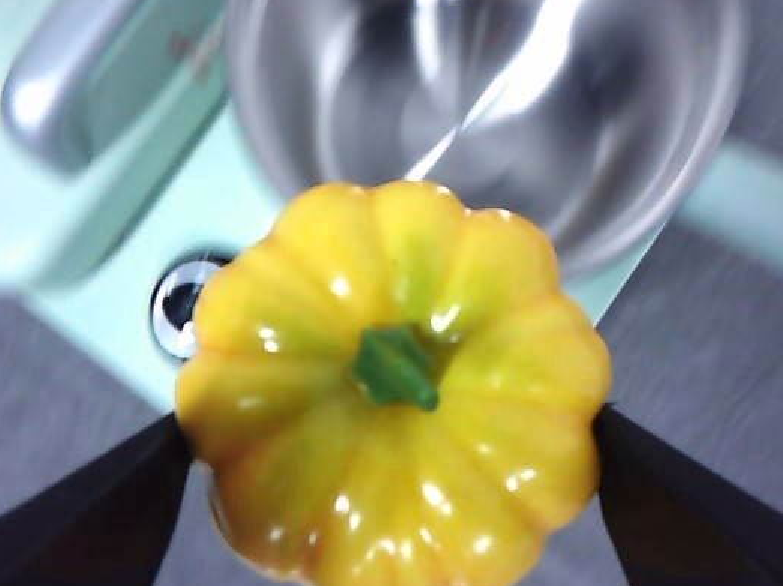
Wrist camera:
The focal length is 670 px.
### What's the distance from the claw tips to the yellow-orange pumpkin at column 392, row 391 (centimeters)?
2.4 centimeters.

